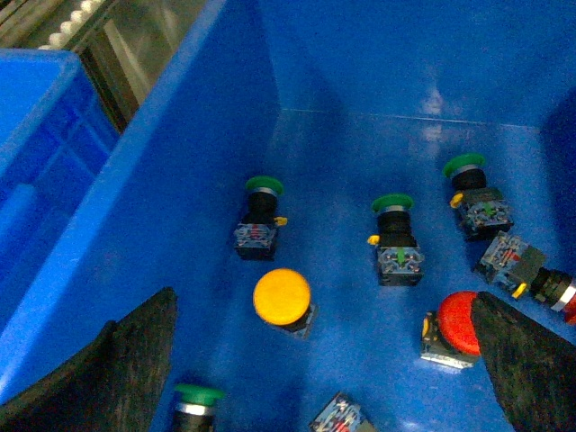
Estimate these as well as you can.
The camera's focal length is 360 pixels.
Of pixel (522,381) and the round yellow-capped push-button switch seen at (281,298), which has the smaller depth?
pixel (522,381)
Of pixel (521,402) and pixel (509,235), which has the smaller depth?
pixel (521,402)
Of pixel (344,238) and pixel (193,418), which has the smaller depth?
pixel (193,418)
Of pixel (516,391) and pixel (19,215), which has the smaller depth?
pixel (516,391)
